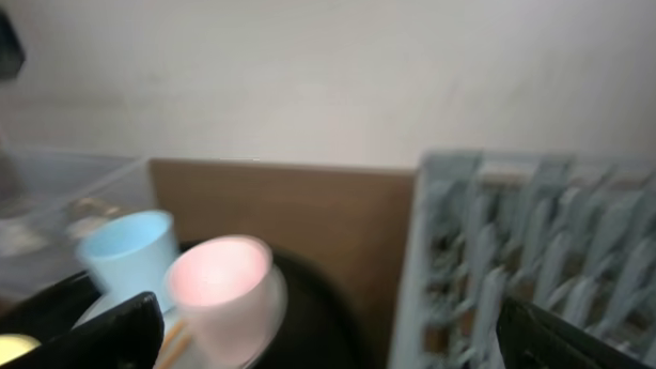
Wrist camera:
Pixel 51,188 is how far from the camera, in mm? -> Around 565 millimeters
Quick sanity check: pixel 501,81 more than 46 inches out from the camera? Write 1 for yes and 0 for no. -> 0
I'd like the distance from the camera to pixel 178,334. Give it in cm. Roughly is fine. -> Around 31 centimeters
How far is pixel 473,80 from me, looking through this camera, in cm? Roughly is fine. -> Around 53 centimeters
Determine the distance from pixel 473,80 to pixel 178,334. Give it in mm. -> Around 516 millimeters
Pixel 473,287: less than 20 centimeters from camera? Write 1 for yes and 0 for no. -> 0
